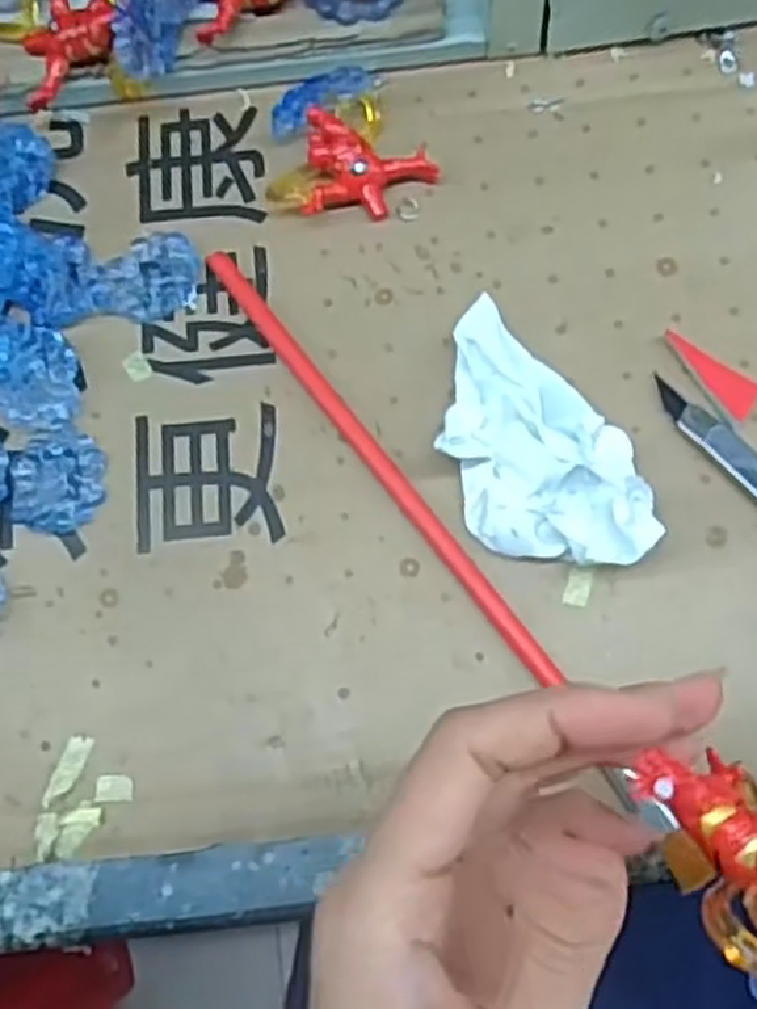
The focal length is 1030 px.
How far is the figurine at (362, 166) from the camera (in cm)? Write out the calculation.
Opposite edges: (308, 167), (438, 167)
Real span ≈ 4.7 cm
Span in the image = 438 − 308 = 130 px
Depth = focal length × real span / span in the image = 1030 × 4.7 / 130 = 37.2 cm
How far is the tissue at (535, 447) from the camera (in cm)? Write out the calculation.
Opposite edges: (453, 330), (660, 540)
Real span ≈ 9.3 cm
Span in the image = √((660 − 453)² + (540 − 330)²) = 295 px
Depth = focal length × real span / span in the image = 1030 × 9.3 / 295 = 32.5 cm
